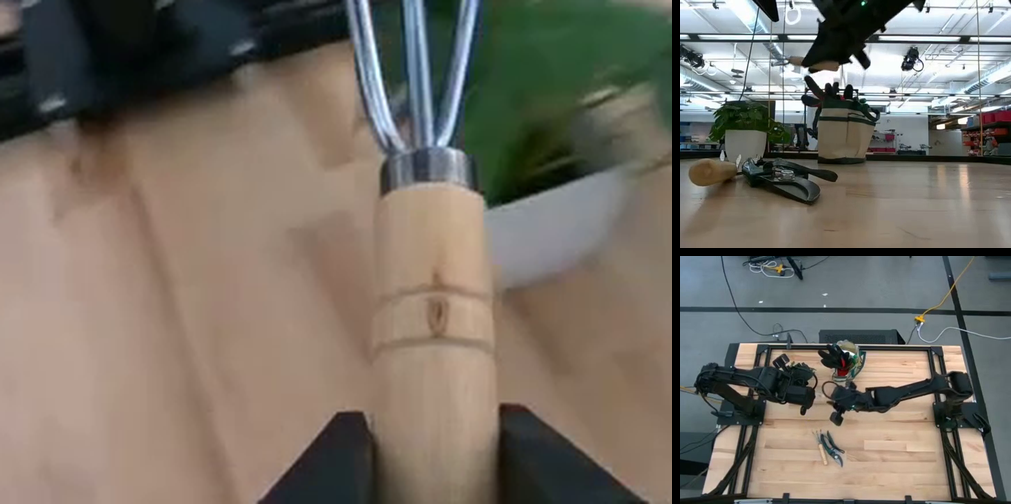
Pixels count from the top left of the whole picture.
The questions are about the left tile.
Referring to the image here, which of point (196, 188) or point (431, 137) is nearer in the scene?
point (431, 137)

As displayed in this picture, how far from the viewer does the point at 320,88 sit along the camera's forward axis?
43.6 cm

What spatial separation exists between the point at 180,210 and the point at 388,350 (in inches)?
11.81

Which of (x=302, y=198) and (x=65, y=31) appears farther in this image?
(x=65, y=31)

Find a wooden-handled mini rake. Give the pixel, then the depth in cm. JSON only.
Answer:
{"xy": [429, 275], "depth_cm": 9.8}

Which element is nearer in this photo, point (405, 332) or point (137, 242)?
point (405, 332)

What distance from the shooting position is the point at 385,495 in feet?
0.290

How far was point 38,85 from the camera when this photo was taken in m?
0.413

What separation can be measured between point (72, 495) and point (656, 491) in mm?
224

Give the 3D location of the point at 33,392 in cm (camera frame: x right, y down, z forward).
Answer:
(-13.0, 6.1, 31.9)

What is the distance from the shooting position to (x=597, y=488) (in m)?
0.076

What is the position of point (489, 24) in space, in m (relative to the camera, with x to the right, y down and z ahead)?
(0.050, -0.074, 0.249)

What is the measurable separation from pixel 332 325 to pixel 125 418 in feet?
0.315

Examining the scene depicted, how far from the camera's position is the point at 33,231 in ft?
1.249

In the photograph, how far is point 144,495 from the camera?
0.935 feet

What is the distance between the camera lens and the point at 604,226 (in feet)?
1.034

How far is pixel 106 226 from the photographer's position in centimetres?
37.9

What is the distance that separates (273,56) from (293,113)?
0.168ft
